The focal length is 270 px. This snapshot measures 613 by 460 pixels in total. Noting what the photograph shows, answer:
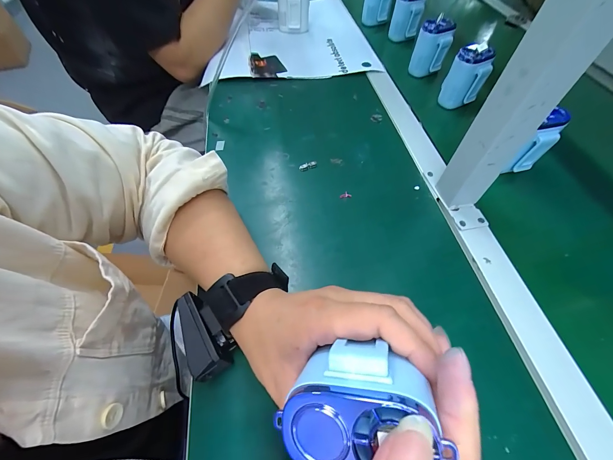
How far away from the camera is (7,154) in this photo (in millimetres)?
181

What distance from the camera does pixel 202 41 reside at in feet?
1.800

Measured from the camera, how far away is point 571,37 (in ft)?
0.621

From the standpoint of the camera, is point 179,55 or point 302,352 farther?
point 179,55

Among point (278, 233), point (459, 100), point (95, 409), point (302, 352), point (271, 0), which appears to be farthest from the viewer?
point (271, 0)

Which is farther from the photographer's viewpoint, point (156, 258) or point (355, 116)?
point (355, 116)

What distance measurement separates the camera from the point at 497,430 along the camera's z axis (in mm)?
223

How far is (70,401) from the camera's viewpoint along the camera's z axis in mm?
171

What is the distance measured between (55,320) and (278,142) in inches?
12.79

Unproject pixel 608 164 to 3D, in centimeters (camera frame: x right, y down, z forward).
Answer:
(54.0, -11.7, 49.1)

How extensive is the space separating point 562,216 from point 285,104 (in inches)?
23.69

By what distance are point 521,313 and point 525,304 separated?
1.0 cm

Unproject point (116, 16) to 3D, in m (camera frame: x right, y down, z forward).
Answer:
(-0.347, -0.390, 0.501)

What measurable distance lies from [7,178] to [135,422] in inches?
7.78

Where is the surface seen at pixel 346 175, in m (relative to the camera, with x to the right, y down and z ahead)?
(0.054, -0.074, 0.374)

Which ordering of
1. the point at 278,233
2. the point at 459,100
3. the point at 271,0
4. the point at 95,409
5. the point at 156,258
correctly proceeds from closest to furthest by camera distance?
1. the point at 95,409
2. the point at 156,258
3. the point at 278,233
4. the point at 459,100
5. the point at 271,0

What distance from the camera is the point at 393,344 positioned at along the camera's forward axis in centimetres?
14.4

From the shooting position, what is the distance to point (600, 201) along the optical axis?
20.51 inches

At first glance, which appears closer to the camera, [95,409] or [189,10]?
[95,409]

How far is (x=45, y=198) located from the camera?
0.200m

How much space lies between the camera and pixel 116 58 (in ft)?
1.912

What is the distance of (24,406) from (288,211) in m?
0.261

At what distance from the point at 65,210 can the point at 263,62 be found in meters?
0.463
